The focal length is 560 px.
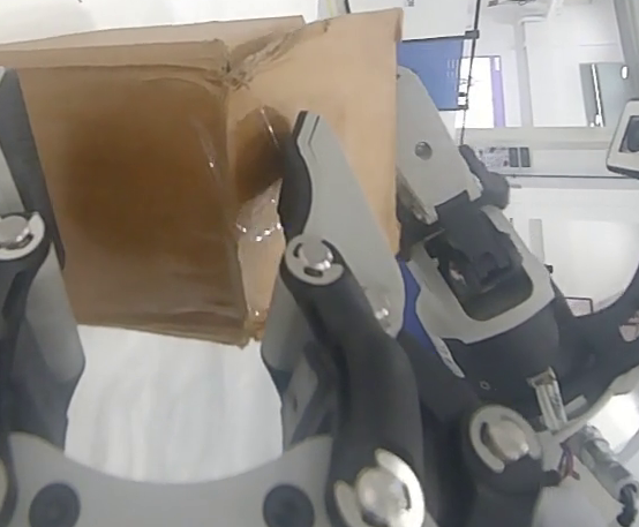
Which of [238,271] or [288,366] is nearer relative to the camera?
[288,366]

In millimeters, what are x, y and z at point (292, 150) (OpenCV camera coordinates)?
(-5, -24, 122)

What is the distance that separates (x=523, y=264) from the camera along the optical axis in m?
0.229

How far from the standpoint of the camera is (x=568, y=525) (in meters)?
0.254

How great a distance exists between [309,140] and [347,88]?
42 mm

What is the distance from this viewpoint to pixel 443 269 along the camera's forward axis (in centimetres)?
22.4

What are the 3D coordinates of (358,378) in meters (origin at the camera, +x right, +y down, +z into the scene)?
(0.005, 0.015, 0.084)

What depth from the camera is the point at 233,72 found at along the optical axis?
0.358 feet

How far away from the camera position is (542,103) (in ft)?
23.040

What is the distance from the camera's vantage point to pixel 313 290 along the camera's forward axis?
0.307 ft

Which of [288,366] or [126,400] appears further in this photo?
[126,400]

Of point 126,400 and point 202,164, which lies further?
point 126,400

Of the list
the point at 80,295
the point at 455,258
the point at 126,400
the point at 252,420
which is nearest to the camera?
the point at 80,295

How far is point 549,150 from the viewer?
6714 millimetres

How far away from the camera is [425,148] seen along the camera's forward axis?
19.4 centimetres

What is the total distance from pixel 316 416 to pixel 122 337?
0.167 metres

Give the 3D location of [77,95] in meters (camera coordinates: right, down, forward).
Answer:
(-0.051, -0.035, 0.108)

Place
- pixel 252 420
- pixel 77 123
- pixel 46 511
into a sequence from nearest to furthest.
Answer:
pixel 46 511, pixel 77 123, pixel 252 420

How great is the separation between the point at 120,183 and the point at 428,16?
486.0cm

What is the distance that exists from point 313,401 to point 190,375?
0.788 ft

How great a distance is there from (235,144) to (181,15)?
0.196 metres

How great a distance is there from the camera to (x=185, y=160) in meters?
0.114

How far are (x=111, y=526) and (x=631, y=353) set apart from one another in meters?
0.233
